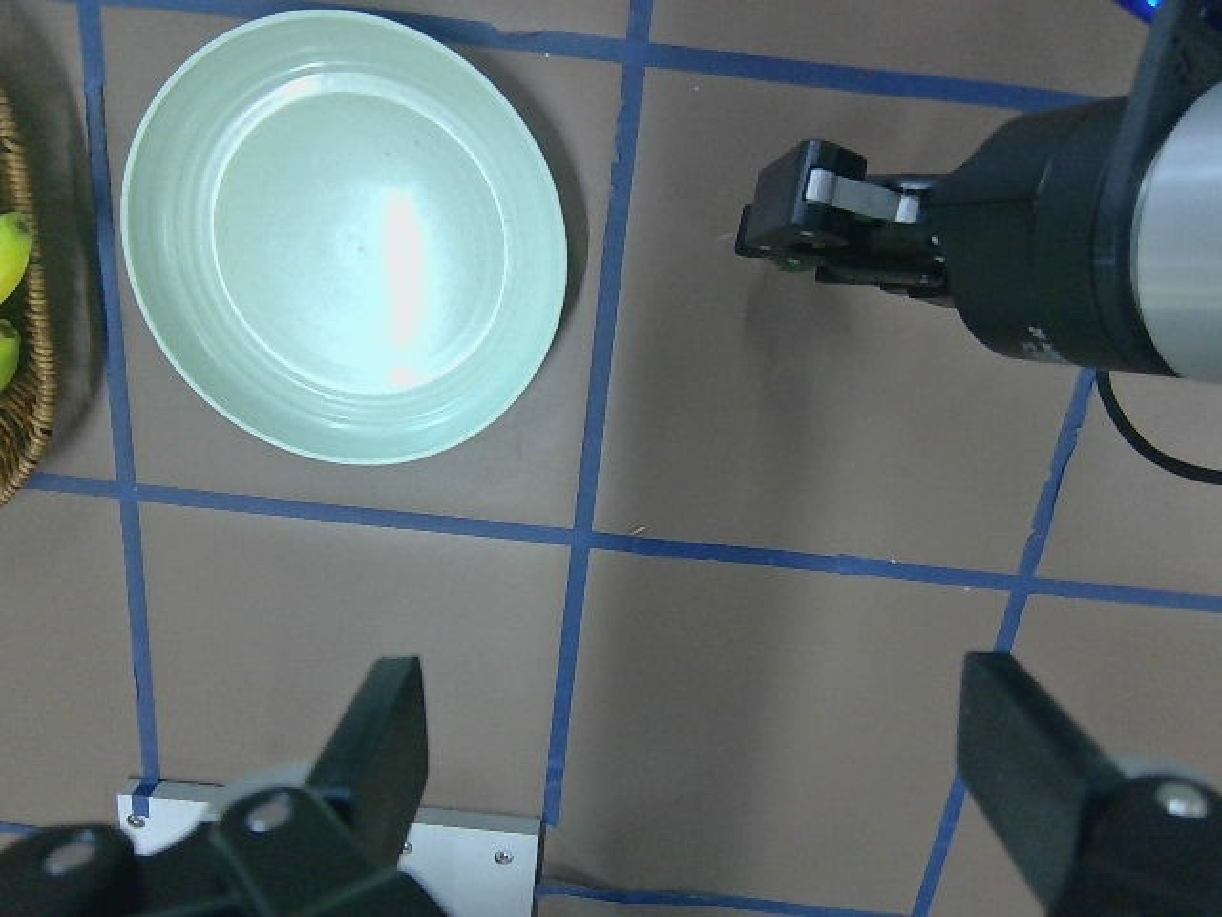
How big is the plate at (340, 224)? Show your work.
Actual size ≈ 19.5 cm
Edge pixels: (178, 72), (510, 404)
Size in pixels = √((510 - 178)² + (404 - 72)²) = 470 px
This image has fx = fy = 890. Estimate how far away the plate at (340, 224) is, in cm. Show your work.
Distance from the camera = focal length · actual size / size in pixels = 890 · 19.5 / 470 = 36.9 cm
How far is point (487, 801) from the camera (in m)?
0.53
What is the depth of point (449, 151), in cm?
39.6
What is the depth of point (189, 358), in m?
0.41
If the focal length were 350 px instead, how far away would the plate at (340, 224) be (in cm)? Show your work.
Distance from the camera = focal length · actual size / size in pixels = 350 · 19.5 / 470 = 14.5 cm
